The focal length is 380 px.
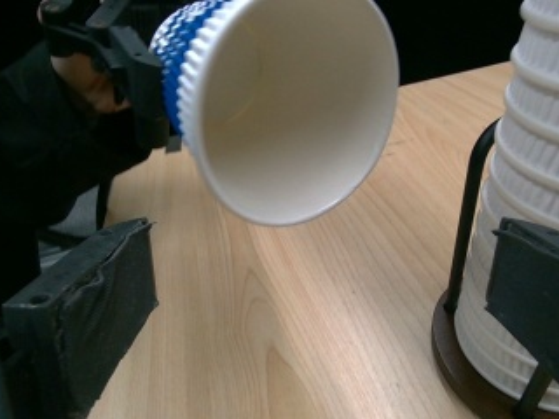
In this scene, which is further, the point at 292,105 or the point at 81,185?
the point at 81,185

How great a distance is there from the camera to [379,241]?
0.296m

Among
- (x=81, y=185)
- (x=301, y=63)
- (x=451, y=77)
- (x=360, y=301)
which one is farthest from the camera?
(x=451, y=77)

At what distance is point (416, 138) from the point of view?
41.7 centimetres

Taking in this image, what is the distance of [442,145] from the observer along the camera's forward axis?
0.395 meters

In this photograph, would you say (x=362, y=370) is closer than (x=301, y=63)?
No

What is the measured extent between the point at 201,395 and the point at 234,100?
0.164 metres

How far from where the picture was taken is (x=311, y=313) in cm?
25.1

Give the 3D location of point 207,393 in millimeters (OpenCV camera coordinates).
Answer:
(-41, 105, 217)

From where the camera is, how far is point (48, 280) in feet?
0.214

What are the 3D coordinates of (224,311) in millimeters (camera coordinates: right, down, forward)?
(-38, 71, 263)

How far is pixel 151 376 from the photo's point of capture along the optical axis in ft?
0.759

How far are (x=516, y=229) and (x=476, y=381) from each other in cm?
14.5

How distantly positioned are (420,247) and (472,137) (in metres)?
0.187

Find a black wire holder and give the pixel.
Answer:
(449,351)

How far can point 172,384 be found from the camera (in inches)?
8.83

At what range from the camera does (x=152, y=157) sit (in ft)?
1.561

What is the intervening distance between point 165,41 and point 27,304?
0.116 metres
